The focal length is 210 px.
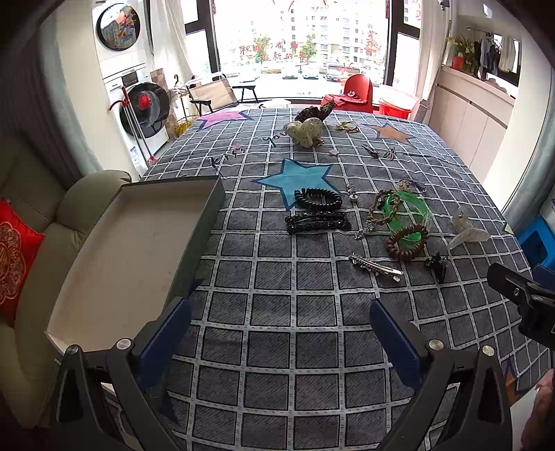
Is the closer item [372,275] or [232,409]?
[232,409]

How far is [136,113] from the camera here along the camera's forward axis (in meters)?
1.197

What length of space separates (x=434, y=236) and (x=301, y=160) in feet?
0.819

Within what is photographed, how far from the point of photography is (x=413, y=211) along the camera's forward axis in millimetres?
270

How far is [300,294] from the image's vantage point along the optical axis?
8.09 inches

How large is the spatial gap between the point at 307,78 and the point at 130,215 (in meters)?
2.153

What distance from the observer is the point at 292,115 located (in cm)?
53.1

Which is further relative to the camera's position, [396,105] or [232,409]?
[396,105]

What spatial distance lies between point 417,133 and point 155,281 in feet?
2.287

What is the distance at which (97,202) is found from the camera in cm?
44.1

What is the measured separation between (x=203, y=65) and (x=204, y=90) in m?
0.557

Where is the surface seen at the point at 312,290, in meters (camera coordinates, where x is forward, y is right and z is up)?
(0.208, 0.033, -0.053)

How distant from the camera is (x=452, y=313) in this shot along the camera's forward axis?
171 millimetres

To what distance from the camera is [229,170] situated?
0.351 m

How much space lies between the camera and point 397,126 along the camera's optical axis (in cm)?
49.7

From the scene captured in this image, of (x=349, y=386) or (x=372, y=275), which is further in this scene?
(x=372, y=275)

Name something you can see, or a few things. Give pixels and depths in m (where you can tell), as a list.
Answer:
- empty open box (139,250): 0.245 m
- grey checked cloth (284,312): 0.194 m
- black beaded clip (317,222): 0.255 m
- black spiral tie (317,198)
- red cushion (14,257)
- dotted cream bow (307,134): 0.371 m

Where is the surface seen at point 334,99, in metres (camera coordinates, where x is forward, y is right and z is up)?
(1.426, 0.438, 1.109)
